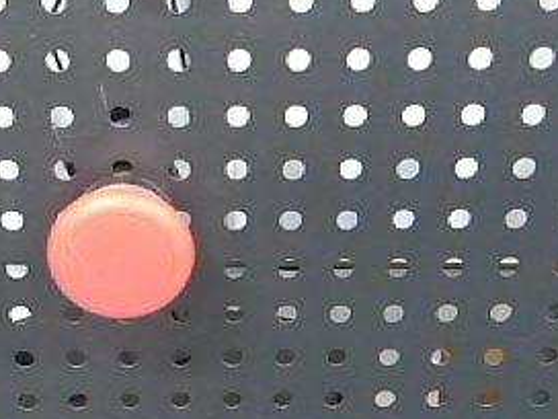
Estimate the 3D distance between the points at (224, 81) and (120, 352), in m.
0.09
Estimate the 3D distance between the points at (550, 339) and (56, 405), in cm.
15.3
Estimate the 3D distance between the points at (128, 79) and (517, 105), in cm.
10.4
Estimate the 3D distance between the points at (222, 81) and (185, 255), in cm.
4.7
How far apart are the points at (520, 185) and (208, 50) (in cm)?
9.5
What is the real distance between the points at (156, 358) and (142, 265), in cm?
5.0
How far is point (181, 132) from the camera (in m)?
0.27
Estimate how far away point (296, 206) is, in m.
0.28
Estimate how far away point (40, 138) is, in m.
0.27
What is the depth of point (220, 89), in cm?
26.9
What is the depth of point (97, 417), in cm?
31.6
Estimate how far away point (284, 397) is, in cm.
31.3
